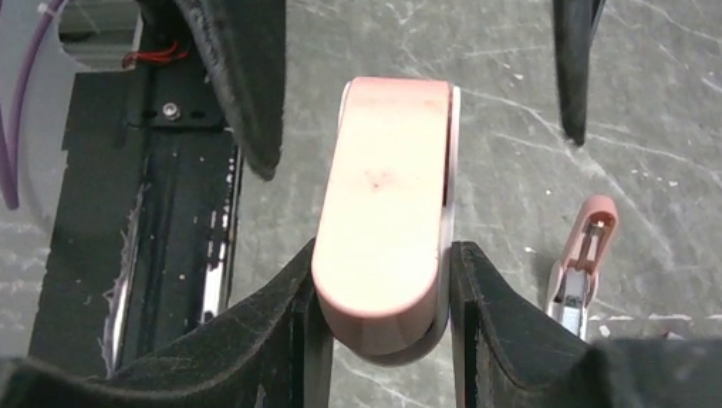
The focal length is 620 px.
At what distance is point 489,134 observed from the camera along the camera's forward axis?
0.465m

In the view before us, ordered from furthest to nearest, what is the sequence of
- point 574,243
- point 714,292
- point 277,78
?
point 714,292 > point 574,243 > point 277,78

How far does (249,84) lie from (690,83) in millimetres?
440

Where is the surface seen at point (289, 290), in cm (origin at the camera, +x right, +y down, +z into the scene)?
(-1.2, 1.5, 10.7)

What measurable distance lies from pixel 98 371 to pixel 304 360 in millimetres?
358

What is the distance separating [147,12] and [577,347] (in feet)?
1.444

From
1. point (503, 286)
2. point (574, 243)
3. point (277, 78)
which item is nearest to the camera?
point (503, 286)

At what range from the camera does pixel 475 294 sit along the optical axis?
10.2 centimetres

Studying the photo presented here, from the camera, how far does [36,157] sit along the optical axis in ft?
1.524

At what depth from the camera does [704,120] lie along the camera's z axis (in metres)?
0.464

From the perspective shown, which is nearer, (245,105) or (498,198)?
(245,105)

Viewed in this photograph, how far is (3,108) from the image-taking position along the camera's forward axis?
0.478 m

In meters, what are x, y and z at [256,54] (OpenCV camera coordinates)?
(-0.027, -0.040, 0.166)

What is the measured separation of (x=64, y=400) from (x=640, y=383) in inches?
1.37

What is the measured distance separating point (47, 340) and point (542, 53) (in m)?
0.413

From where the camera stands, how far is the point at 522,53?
48.9 centimetres

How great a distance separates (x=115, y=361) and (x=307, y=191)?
0.166 metres

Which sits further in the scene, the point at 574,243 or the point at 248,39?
the point at 574,243

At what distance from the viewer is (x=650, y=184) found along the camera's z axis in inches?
17.61

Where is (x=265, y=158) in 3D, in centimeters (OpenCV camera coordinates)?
(-2.5, -1.2, 16.4)

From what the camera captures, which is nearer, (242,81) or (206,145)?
(242,81)

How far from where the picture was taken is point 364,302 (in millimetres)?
103

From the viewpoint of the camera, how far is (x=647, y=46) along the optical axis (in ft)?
1.602
